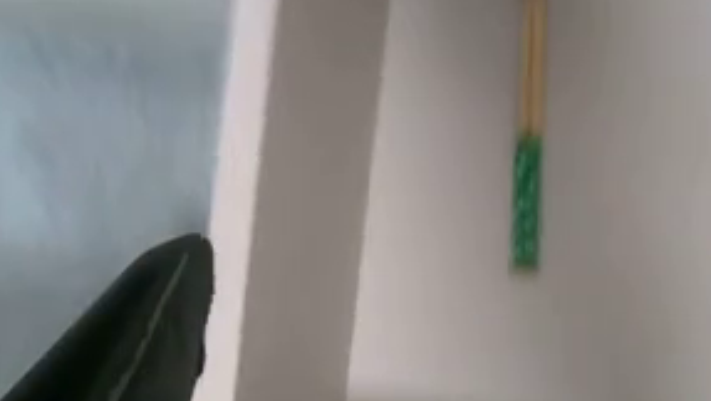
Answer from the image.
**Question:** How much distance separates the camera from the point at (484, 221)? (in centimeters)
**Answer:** approx. 45.3cm

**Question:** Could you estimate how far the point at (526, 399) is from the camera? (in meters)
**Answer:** approx. 0.433m

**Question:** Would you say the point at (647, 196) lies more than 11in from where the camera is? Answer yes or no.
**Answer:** yes

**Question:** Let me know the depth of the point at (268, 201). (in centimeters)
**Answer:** approx. 36.2cm

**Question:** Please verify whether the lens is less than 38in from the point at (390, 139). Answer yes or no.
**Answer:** yes

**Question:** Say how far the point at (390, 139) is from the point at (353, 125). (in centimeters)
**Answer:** approx. 3.4cm

